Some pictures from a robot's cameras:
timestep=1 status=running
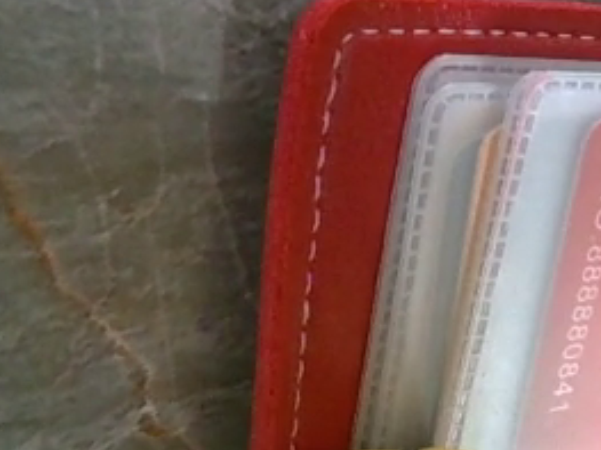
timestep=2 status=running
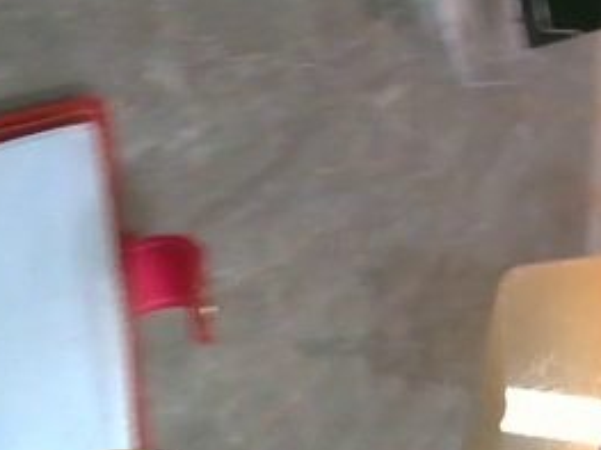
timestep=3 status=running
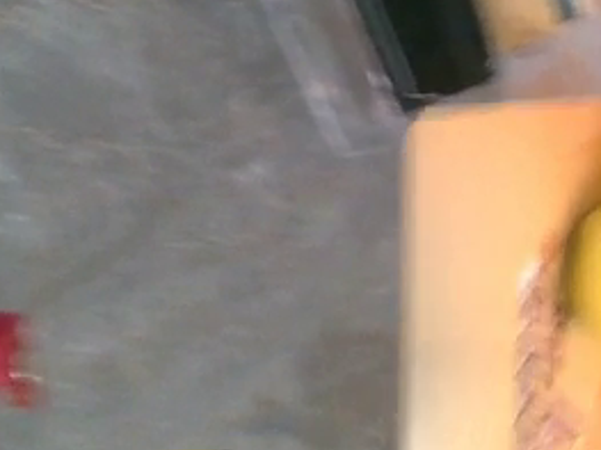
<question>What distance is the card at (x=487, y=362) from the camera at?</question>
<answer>11.5 cm</answer>
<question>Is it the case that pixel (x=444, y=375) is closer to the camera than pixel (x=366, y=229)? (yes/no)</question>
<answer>yes</answer>
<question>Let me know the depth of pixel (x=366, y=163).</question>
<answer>49.7 cm</answer>
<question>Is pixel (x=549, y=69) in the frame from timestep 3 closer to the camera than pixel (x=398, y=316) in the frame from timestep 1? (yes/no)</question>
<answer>no</answer>
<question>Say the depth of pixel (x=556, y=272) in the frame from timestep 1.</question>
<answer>8.8 cm</answer>
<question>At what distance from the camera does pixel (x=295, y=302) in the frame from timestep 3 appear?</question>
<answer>43.0 cm</answer>
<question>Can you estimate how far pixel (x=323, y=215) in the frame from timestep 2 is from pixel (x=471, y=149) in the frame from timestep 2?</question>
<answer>15.0 cm</answer>
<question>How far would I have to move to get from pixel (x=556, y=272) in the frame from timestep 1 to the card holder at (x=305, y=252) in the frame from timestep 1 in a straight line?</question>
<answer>2.6 cm</answer>
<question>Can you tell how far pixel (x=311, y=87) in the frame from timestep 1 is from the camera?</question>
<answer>7.6 cm</answer>
